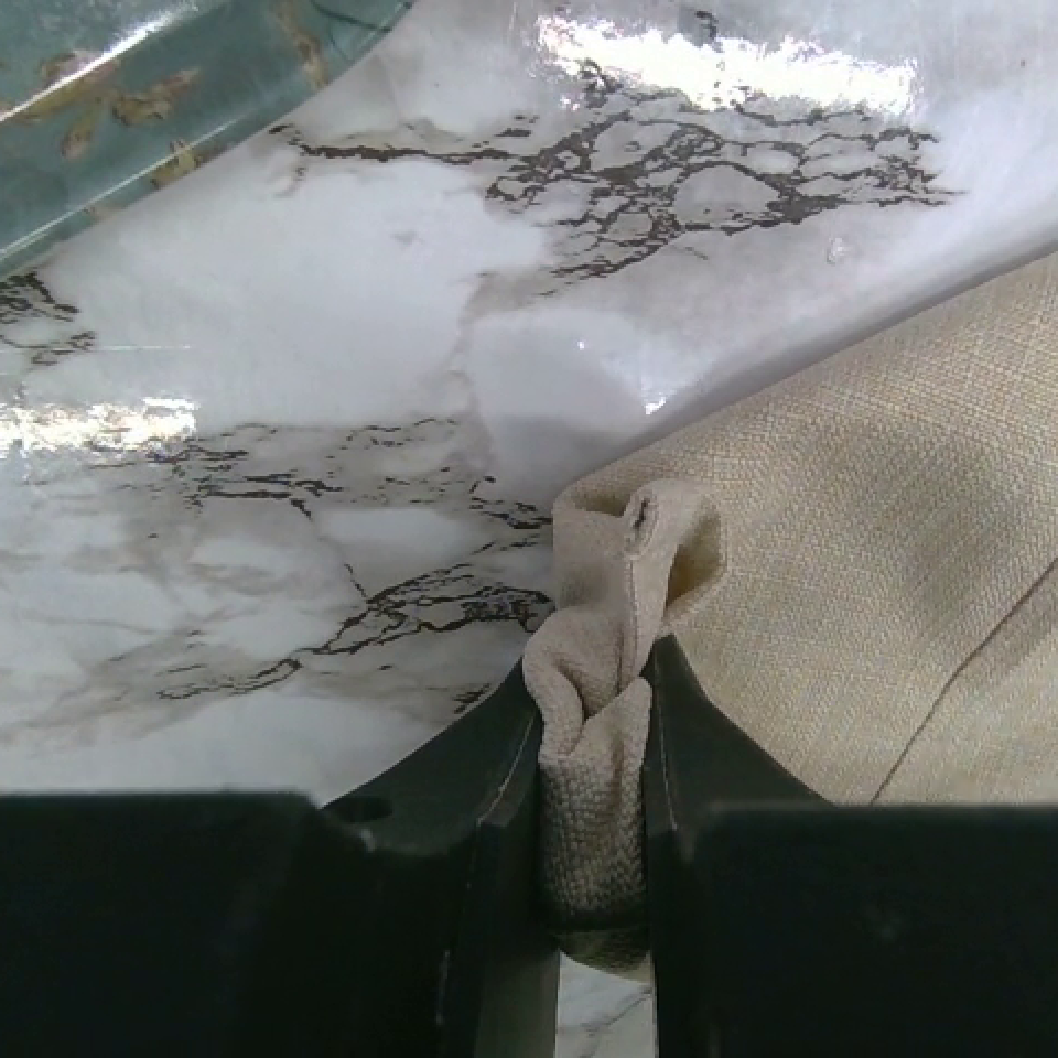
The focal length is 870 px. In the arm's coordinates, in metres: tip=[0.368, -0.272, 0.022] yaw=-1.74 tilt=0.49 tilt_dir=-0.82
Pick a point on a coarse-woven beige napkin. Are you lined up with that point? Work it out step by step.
Coarse-woven beige napkin: pixel (1017, 556)
Where the gripper would land: (603, 633)
Offset right in the picture: about 0.084 m
Offset up in the picture: about 0.003 m
Picture right, in the arm's axes = (cos(yaw), sin(yaw)) = (cos(-1.74), sin(-1.74)) = (-0.168, -0.986)
Picture up, in the arm's axes = (-sin(yaw), cos(yaw)) = (0.986, -0.168)
Move = offset right * picture right + offset up * picture up = 0.084 * (-0.168, -0.986) + 0.003 * (0.986, -0.168) = (-0.011, -0.083) m
Goal = tip + move = (0.368, -0.272) + (-0.011, -0.083) = (0.357, -0.355) m
Length of the move = sqrt((-0.011)^2 + (-0.083)^2) = 0.084 m
Lined up (within 0.02 m)? 0.084 >= 0.02, so no
